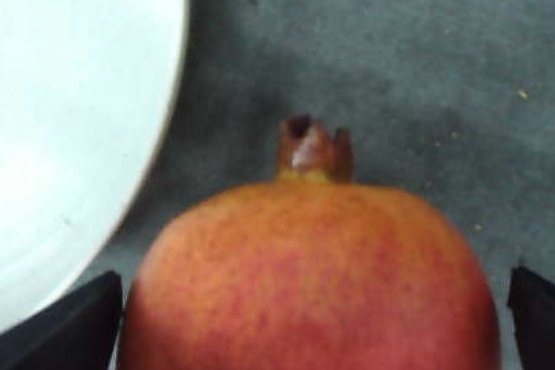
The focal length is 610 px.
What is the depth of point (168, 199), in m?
0.17
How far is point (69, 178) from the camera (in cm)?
16.6
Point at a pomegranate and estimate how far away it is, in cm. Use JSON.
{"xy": [309, 324], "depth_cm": 9.2}
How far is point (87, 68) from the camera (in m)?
0.17
